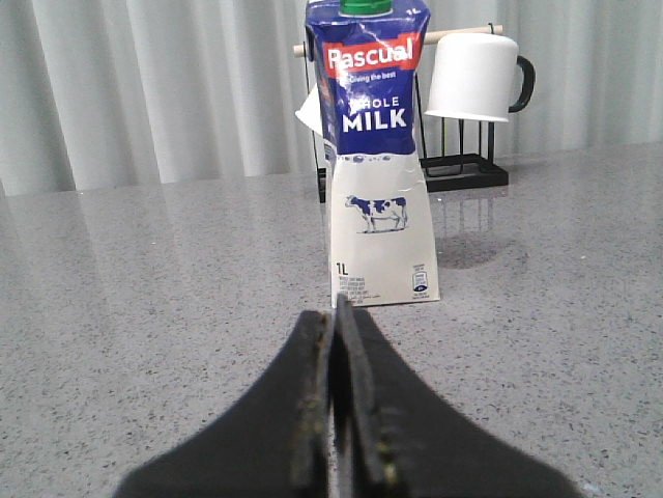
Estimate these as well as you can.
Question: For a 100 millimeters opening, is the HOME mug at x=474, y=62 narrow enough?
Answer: yes

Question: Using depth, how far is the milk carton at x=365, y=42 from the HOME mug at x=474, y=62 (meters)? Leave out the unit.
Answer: 0.288

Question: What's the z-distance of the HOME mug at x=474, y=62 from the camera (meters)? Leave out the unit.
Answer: 0.539

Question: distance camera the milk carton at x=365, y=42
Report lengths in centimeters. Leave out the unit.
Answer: 29.2

